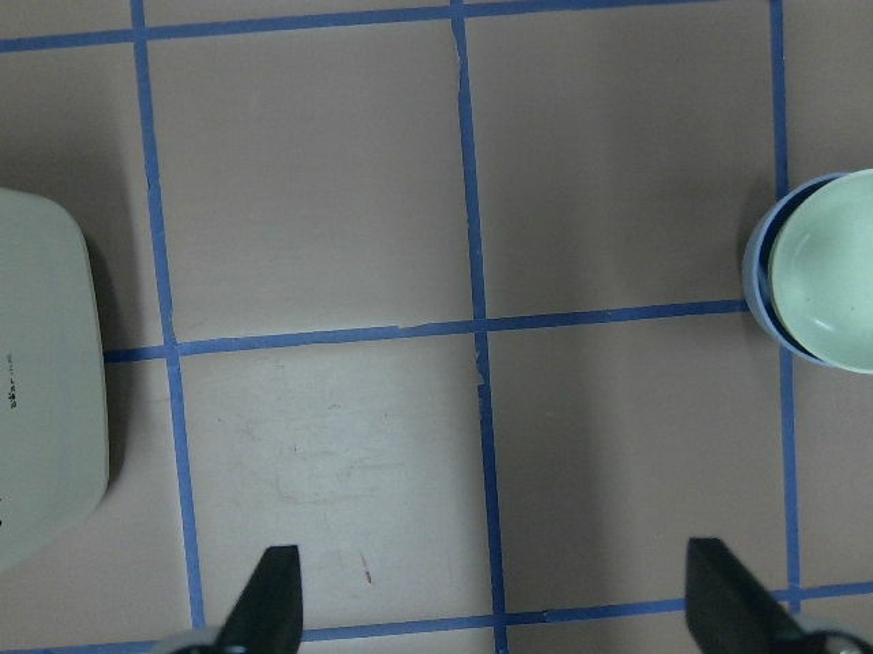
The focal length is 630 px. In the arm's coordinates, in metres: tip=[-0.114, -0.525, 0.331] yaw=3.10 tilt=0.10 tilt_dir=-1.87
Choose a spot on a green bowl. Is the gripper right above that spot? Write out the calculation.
Green bowl: at (823, 248)
Spot straight below the gripper: (450, 394)
Error right in the picture ≈ 0.283 m
Error up in the picture ≈ 0.107 m
Picture right, in the arm's axes = (cos(yaw), sin(yaw)) = (cos(3.10), sin(3.10)) = (-0.999, 0.042)
Picture up, in the arm's axes = (-sin(yaw), cos(yaw)) = (-0.042, -0.999)
Move = error right * picture right + error up * picture up = 0.283 * (-0.999, 0.042) + 0.107 * (-0.042, -0.999) = (-0.287, -0.095) m
Target = tip + move = (-0.114, -0.525) + (-0.287, -0.095) = (-0.401, -0.620) m
Distance to move = sqrt((-0.287)^2 + (-0.095)^2) = 0.302 m
Lined up (within 0.02 m)? 0.302 >= 0.02, so no
